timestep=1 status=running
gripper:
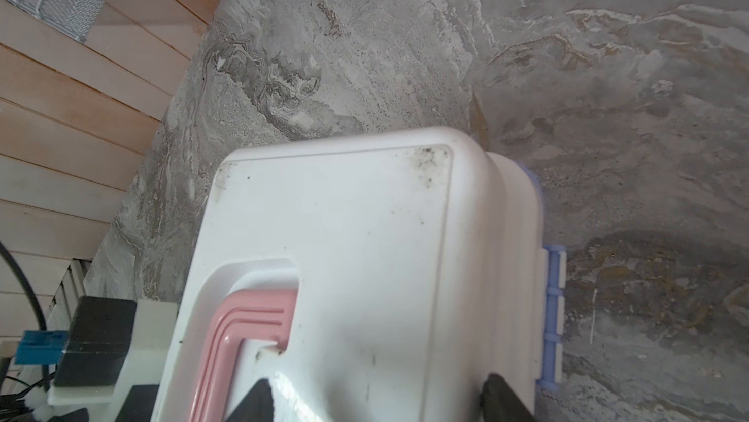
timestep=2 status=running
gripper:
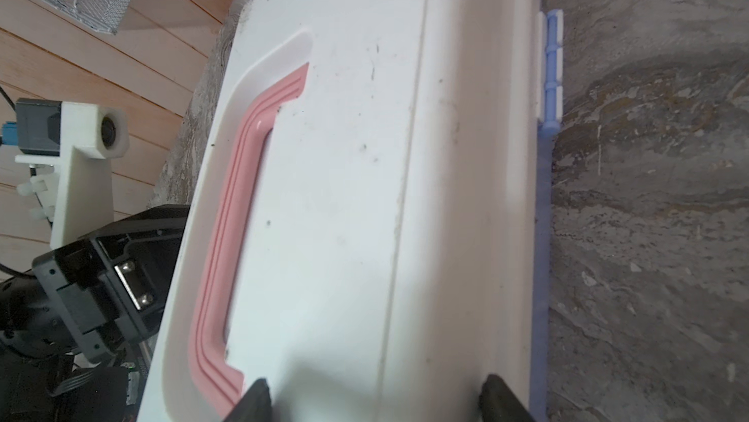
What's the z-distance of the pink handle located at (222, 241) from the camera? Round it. The pink handle located at (222, 241) sits about 0.15 metres away.
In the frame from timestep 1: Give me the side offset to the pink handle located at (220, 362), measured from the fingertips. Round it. 0.06 metres left, approximately.
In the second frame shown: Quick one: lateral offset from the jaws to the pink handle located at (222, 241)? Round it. It's 0.06 metres left.
